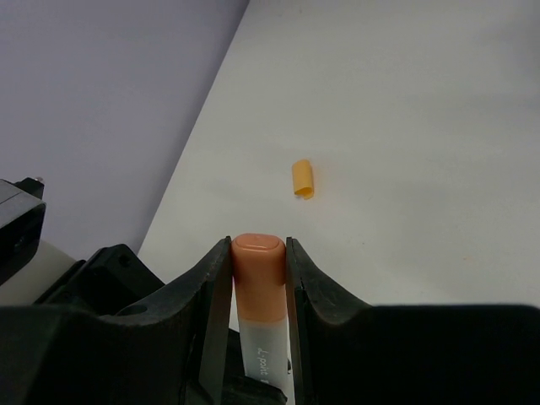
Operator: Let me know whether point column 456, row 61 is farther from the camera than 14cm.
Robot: yes
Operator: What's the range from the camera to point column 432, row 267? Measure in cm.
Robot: The distance from the camera to point column 432, row 267 is 27.1cm.
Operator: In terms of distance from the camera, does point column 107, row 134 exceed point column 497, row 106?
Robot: yes
